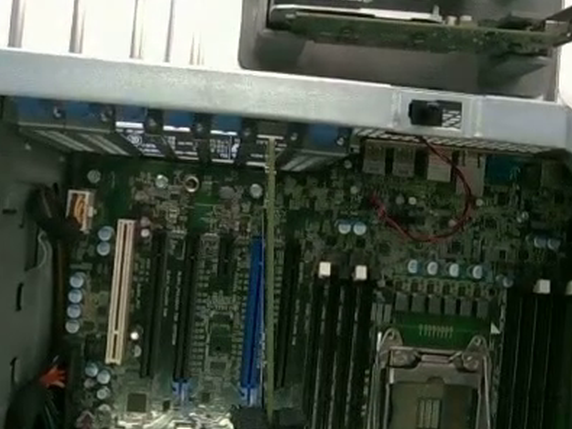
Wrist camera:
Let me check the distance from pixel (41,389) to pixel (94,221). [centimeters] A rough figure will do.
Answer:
10cm.
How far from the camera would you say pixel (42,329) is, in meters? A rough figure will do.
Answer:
0.32m.
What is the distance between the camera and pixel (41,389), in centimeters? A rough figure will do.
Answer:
29cm.
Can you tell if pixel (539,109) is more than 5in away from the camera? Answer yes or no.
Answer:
Yes.
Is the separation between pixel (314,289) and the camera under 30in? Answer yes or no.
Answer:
Yes.
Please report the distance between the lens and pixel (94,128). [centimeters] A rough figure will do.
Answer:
24cm.
